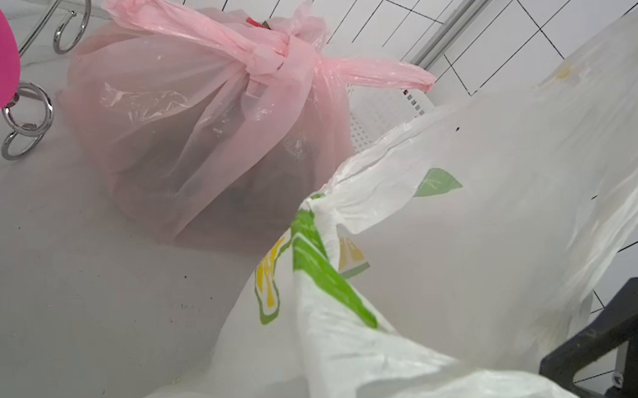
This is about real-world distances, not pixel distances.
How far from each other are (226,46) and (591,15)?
628 mm

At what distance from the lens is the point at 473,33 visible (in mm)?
789

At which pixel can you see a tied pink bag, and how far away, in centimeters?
[212, 128], 35.2 centimeters

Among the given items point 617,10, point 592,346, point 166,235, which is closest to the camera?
point 592,346

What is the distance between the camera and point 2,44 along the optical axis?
244 mm

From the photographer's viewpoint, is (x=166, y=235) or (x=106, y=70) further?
(x=166, y=235)

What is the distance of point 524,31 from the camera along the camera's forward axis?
714 millimetres

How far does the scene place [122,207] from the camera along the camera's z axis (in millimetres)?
378

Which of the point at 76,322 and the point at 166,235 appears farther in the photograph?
the point at 166,235

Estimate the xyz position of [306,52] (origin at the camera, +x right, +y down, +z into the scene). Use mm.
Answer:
(-10, -113, 329)

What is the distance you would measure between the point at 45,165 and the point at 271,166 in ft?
0.666

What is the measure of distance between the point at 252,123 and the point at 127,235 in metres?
0.157

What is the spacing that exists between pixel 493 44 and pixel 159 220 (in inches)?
26.48

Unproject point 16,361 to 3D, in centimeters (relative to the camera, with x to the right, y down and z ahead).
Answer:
(-21.2, 10.5, 30.0)

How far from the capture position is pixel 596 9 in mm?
629

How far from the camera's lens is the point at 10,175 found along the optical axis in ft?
1.156

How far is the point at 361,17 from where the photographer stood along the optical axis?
710mm

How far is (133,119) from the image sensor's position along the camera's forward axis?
1.127 feet
